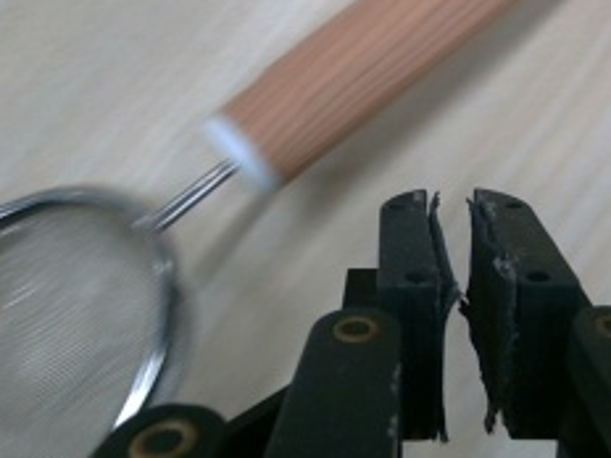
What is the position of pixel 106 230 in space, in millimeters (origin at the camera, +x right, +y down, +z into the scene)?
(-42, 0, 134)

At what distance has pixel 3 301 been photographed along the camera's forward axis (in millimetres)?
135

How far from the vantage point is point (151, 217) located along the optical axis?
134 millimetres

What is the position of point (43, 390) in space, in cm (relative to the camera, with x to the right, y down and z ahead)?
(-5.4, 3.4, 13.3)

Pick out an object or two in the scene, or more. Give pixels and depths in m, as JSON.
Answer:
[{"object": "wooden handle", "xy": [414, 27], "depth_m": 0.116}]

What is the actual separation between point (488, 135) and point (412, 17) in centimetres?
3.3

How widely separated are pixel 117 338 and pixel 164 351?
10 millimetres

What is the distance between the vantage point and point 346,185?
13.1 centimetres

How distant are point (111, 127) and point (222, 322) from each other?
0.050 m

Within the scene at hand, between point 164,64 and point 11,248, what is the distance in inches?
2.03

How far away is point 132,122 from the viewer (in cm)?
13.5

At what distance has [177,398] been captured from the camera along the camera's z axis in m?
0.131

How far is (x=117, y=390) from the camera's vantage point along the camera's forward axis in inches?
5.20

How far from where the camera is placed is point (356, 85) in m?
0.116

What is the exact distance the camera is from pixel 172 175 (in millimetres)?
134
